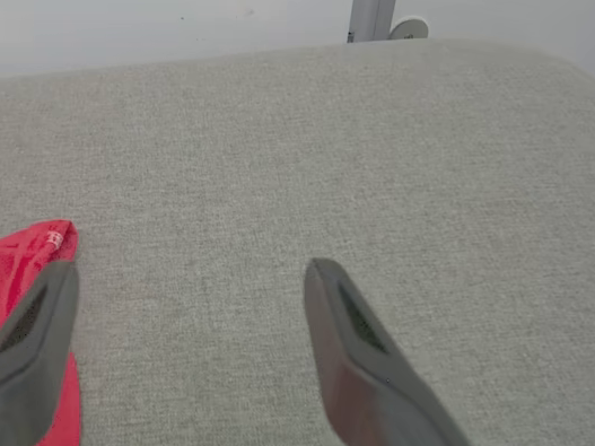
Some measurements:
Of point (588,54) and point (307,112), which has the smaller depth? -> point (307,112)
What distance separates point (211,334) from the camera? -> 0.240 m
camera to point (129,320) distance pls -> 0.238 m
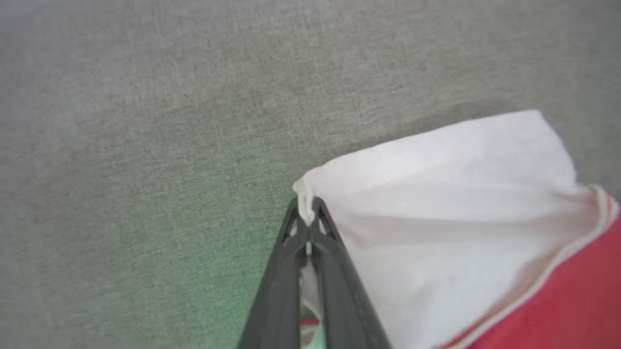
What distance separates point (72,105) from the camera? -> 0.117 m
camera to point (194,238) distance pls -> 0.116 m
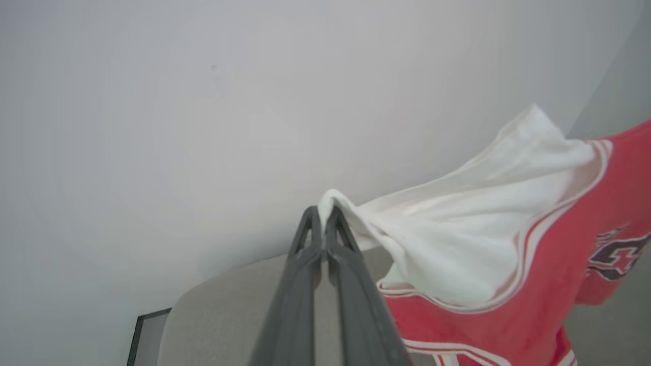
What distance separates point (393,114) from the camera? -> 0.427 m
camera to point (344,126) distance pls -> 0.428 m
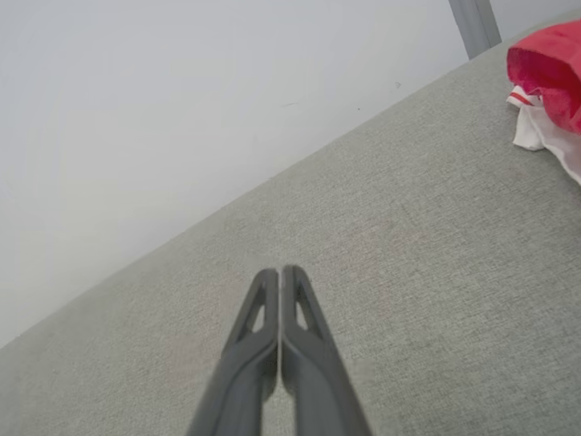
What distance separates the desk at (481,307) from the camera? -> 0.207 m
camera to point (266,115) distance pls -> 0.611 m
